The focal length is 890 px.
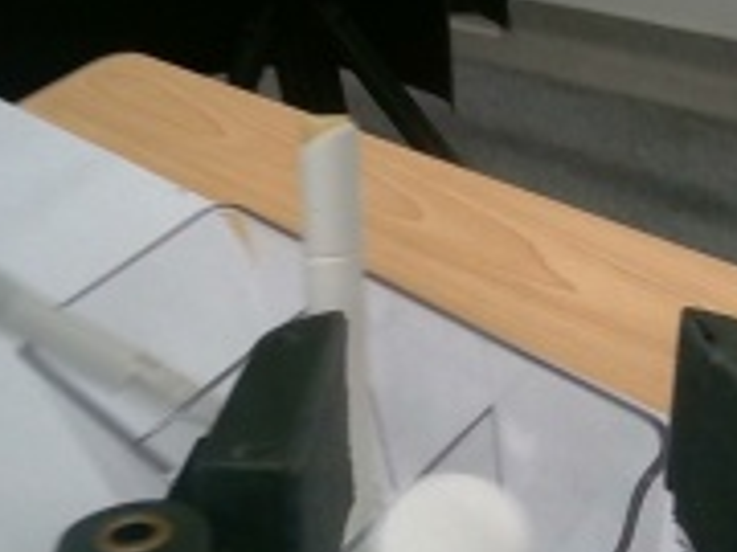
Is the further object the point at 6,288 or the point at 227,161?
the point at 227,161

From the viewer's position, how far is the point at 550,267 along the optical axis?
368 mm

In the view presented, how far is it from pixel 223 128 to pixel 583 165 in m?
1.064

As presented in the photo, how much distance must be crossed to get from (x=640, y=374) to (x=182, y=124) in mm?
304

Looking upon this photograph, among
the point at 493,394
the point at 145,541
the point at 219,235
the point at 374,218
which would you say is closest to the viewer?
the point at 145,541

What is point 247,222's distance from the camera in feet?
0.726

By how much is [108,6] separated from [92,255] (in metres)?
0.828

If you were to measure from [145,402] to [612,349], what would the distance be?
0.198 m

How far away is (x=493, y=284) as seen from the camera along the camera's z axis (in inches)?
14.37

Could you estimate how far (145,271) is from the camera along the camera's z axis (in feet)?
0.692

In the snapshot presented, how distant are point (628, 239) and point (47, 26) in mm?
869

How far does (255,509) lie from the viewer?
0.073m

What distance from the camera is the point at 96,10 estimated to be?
1114 millimetres

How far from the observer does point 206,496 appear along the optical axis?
0.073 meters

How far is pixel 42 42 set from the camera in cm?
105.5

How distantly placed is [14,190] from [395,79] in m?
1.009

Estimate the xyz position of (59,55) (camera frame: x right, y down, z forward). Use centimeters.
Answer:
(-35.6, -25.4, 107.6)

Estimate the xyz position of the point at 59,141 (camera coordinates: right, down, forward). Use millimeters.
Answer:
(-158, -69, 475)

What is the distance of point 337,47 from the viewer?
1.399 meters

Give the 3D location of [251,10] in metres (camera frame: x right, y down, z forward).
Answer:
(-0.175, -0.404, 1.402)

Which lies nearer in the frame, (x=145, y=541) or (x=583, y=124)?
(x=145, y=541)

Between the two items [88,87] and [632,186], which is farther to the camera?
[632,186]

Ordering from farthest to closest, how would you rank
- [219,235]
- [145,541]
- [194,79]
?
[194,79] > [219,235] > [145,541]
